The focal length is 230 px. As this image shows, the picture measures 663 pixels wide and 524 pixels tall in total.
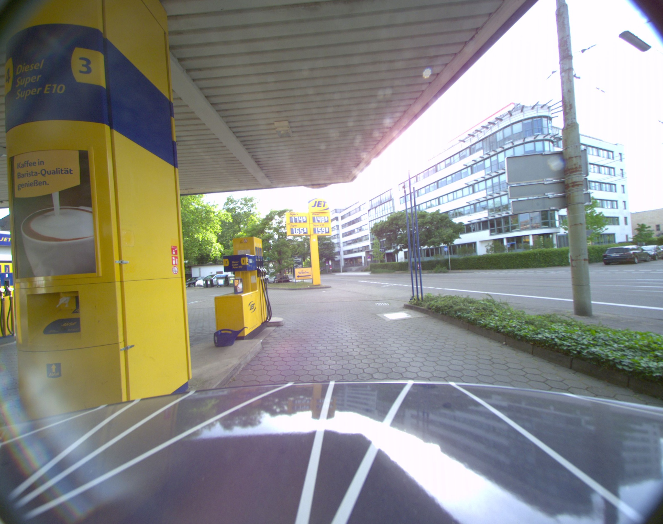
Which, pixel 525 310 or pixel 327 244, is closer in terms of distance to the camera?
pixel 525 310

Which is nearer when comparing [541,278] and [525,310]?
[525,310]

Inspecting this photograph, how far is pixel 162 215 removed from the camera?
8.39 feet

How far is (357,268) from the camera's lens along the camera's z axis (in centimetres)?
6292

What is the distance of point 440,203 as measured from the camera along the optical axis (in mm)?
43377

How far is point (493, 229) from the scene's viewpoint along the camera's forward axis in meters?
37.6

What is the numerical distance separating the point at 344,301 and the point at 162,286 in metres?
10.2

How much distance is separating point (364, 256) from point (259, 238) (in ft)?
147

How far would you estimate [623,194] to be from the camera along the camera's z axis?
45.3 meters

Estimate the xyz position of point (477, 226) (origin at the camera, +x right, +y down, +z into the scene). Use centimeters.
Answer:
(2309, -602, 3722)

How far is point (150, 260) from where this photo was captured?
7.72ft

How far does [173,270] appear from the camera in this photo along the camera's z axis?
8.74ft

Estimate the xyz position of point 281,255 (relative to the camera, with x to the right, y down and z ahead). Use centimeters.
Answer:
(-637, -116, 2882)

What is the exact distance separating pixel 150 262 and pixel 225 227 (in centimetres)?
5993

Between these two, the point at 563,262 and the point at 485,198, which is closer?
the point at 563,262

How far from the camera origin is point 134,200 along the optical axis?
7.32 feet

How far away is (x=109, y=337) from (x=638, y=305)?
1291cm

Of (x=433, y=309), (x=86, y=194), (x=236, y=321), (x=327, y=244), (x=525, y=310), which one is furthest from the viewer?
(x=327, y=244)

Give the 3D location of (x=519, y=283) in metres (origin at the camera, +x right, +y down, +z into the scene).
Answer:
(11.63, 1.17, 14.49)

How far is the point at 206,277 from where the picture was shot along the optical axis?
30.1 m

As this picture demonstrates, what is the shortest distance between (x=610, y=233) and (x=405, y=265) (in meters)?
38.0

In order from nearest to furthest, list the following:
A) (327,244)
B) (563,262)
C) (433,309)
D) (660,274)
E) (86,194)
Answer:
(86,194)
(433,309)
(660,274)
(563,262)
(327,244)

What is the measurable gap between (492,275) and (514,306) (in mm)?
14143
